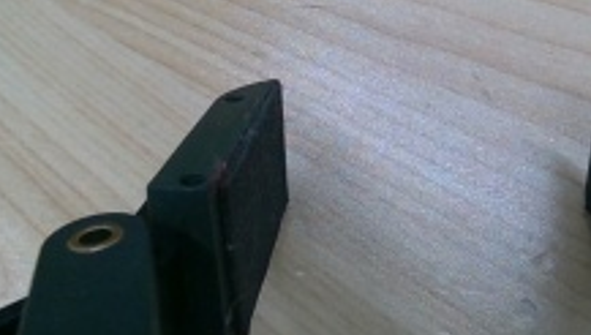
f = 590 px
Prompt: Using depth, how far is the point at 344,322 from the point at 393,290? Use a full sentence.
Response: The segment joining the point at 344,322 and the point at 393,290 has a length of 0.011 meters.

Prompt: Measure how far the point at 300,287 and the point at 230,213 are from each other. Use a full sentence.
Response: The Euclidean distance from the point at 300,287 to the point at 230,213 measures 0.047 meters.

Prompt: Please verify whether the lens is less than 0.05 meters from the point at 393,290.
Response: no

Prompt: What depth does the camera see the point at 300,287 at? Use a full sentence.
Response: The z-distance from the camera to the point at 300,287 is 0.117 meters.

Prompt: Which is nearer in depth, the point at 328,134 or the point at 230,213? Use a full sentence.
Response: Between the point at 328,134 and the point at 230,213, the one closer to the camera is the point at 230,213.

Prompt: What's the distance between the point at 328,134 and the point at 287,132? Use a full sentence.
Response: The straight-line distance between the point at 328,134 and the point at 287,132 is 0.009 meters.

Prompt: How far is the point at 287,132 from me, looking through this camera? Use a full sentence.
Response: From where the picture was taken, the point at 287,132 is about 0.130 meters away.

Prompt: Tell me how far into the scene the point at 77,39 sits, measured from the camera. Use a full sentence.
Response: Along the camera's viewing axis, the point at 77,39 is 0.147 meters out.

